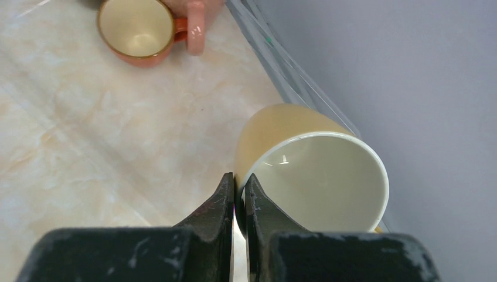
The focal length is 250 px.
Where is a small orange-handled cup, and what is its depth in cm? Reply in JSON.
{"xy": [140, 30], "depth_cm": 26.7}
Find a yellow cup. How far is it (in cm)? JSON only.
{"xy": [320, 171], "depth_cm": 17.8}
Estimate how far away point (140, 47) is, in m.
0.272
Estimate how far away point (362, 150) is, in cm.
13.2
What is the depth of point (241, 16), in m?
0.319
